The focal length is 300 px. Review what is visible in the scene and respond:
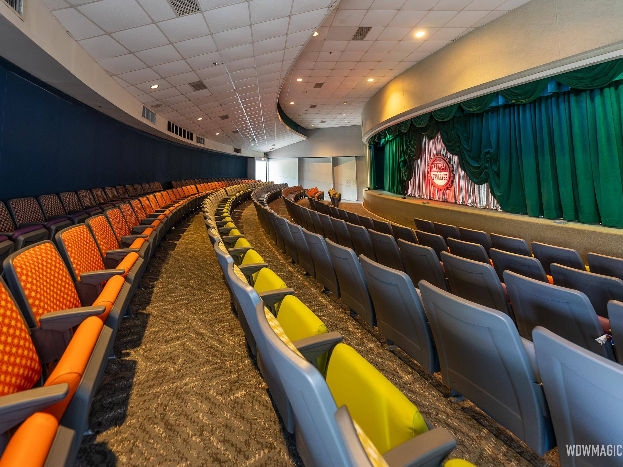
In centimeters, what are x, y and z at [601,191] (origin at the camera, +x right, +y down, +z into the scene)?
(396, -57, 419)

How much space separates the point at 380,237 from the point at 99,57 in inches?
203

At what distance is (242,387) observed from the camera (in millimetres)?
1638

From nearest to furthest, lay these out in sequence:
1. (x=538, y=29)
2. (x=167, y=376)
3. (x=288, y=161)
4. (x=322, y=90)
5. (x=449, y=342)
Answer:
1. (x=449, y=342)
2. (x=167, y=376)
3. (x=538, y=29)
4. (x=322, y=90)
5. (x=288, y=161)

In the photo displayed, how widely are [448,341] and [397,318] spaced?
37cm

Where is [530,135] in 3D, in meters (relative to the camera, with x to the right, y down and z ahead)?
(3.70, -1.66, 5.16)

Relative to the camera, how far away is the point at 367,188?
1426 cm

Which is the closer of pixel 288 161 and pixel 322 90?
pixel 322 90

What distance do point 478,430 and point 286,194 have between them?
10.8m

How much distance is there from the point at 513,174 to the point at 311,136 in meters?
13.8

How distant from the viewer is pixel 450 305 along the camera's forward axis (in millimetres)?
1269

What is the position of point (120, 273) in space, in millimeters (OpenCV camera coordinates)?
(-1279, 269, 1994)

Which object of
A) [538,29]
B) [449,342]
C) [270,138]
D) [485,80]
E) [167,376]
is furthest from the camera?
[270,138]

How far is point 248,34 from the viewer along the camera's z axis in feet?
15.2

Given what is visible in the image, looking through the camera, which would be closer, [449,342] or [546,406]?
[546,406]

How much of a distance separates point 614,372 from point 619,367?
0.02 m

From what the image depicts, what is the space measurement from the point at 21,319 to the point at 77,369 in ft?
1.53

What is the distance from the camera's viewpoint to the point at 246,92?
7.54m

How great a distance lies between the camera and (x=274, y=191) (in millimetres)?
13435

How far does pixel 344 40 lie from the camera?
5781 mm

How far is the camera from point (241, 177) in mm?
19723

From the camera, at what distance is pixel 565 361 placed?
887mm
